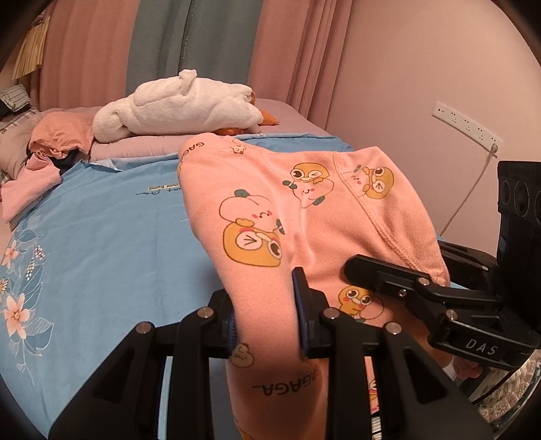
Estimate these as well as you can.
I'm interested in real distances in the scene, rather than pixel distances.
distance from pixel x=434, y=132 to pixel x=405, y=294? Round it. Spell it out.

one hundred thirteen centimetres

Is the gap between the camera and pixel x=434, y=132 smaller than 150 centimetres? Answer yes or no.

yes

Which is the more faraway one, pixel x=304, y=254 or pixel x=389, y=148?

pixel x=389, y=148

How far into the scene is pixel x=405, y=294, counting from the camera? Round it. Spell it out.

nine centimetres

